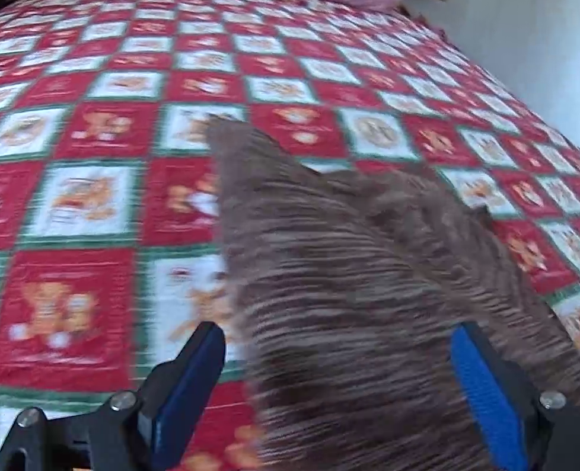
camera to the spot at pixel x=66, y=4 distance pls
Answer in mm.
Estimated at 700 mm.
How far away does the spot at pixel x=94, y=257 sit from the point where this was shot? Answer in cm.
21.2 cm, roughly.
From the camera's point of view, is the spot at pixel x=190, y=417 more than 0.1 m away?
no
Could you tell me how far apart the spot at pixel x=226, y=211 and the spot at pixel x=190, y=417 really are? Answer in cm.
Close to 14.3 cm.
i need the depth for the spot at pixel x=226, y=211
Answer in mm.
Estimated at 211 mm.
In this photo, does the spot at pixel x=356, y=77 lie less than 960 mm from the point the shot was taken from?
yes
